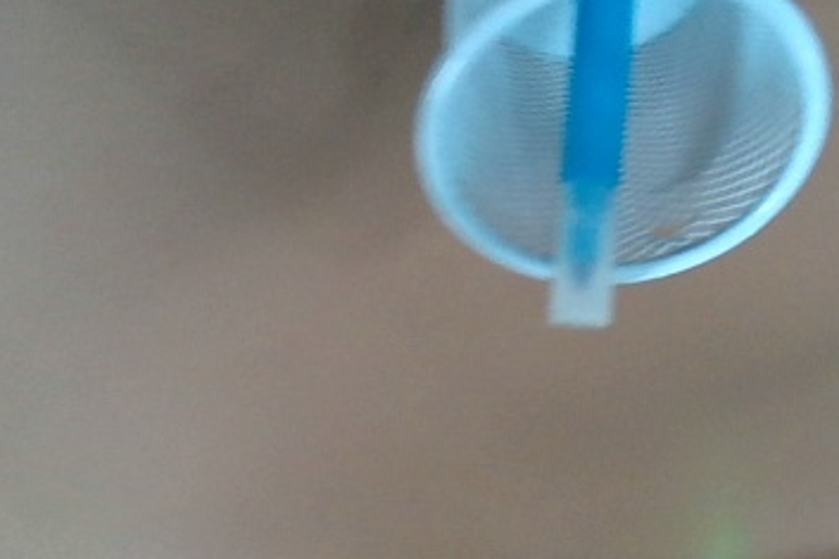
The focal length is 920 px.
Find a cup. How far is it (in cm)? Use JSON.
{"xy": [742, 67], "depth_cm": 23.3}
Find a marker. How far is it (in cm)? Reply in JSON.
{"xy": [604, 103], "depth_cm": 23.4}
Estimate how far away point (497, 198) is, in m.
0.242
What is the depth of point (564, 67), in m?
0.290
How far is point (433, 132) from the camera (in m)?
0.206
